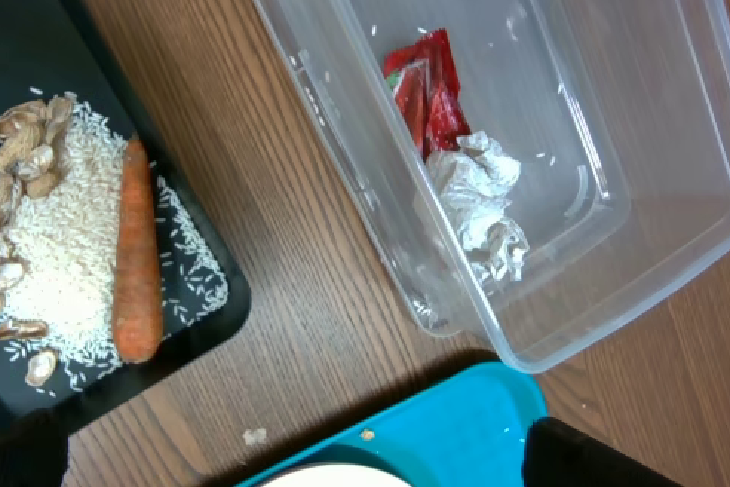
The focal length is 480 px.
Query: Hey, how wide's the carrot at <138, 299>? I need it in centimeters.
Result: 2.1 cm or so.
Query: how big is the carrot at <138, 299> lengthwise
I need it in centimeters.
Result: Looks like 12.4 cm.
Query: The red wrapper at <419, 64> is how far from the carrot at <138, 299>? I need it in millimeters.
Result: I get 215 mm.
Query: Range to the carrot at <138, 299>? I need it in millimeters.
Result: Maybe 265 mm.
